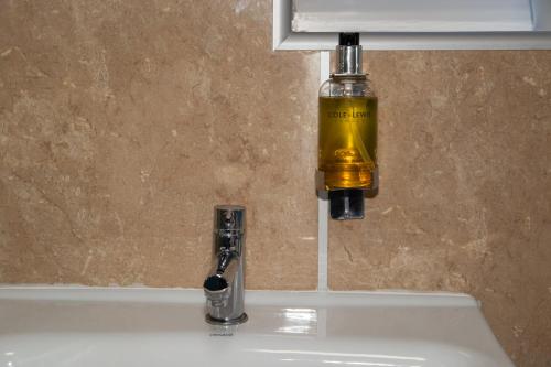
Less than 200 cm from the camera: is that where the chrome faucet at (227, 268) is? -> Yes
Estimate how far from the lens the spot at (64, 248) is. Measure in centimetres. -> 122.9
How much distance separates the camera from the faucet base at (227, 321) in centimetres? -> 115.4
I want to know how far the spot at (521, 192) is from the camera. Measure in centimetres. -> 119.7
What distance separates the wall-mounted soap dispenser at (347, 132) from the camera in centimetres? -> 115.2
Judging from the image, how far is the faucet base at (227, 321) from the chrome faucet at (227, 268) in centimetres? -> 8.8
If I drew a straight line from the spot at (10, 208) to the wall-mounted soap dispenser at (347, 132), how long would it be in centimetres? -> 41.6
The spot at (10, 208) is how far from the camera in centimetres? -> 122.3
